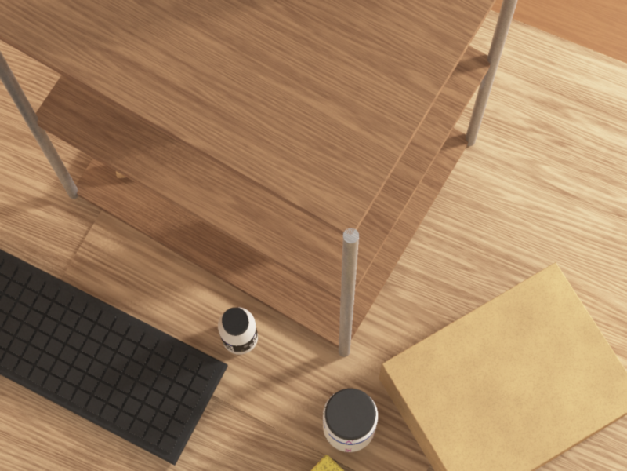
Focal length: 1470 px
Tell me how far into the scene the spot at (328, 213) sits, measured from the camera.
Close to 4.0 ft.

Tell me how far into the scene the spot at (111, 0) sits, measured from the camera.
Close to 4.2 ft.

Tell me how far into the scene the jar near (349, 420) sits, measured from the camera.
Close to 5.3 ft.

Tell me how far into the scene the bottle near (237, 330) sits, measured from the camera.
Close to 5.4 ft.

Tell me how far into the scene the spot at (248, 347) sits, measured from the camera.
Close to 5.6 ft.

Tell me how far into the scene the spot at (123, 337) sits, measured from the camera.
Close to 5.6 ft.

